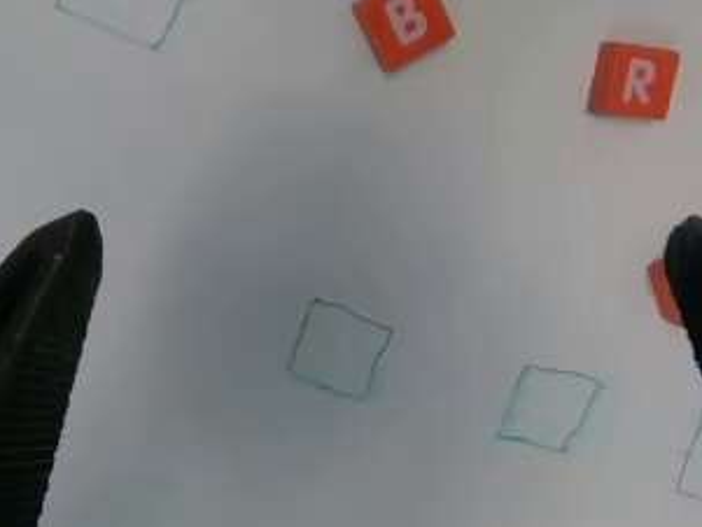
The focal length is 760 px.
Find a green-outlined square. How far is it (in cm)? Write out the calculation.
Location: (553, 395)
Edge pixels: (537, 446), (563, 372)
Apparent size = √((563 − 537)² + (446 − 372)²) = 78 px
Physical size ≈ 4.0 cm
Distance = focal length × physical size ÷ apparent size = 760 × 4.0 ÷ 78 = 39.0 cm
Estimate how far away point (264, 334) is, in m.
0.330
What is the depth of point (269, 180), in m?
0.313
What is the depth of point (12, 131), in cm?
29.0
